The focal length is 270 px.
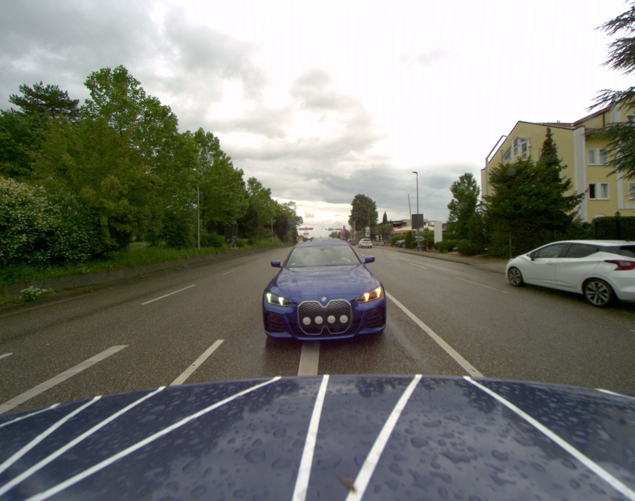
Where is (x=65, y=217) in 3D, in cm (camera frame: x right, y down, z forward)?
(-894, -121, 1004)

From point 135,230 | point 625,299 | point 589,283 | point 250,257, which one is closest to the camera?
point 625,299

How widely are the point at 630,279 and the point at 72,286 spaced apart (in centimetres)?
1509

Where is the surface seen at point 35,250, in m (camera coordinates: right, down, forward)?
(-9.57, -0.03, 9.69)

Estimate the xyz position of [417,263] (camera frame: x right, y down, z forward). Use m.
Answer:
(6.31, 0.77, 16.97)

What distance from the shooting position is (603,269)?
5.49 m

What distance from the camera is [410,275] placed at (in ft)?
37.8

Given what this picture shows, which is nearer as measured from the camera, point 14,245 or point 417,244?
point 14,245

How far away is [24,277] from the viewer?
8497 mm

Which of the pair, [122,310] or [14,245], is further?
[14,245]

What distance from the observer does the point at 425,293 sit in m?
7.85

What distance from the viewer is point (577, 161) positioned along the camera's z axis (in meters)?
23.5

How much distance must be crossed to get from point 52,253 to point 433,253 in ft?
80.2

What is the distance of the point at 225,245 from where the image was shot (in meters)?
26.2

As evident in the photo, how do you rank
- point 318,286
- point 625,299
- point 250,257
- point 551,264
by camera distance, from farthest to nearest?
1. point 250,257
2. point 551,264
3. point 625,299
4. point 318,286

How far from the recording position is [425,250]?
92.2 feet

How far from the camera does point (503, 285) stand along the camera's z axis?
914 centimetres

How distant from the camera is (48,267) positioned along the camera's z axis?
1023cm

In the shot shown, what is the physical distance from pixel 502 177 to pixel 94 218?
20.5m

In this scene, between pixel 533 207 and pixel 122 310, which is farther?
pixel 533 207

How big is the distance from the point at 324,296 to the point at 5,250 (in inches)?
418

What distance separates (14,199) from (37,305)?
329 cm

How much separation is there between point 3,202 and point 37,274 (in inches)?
91.0
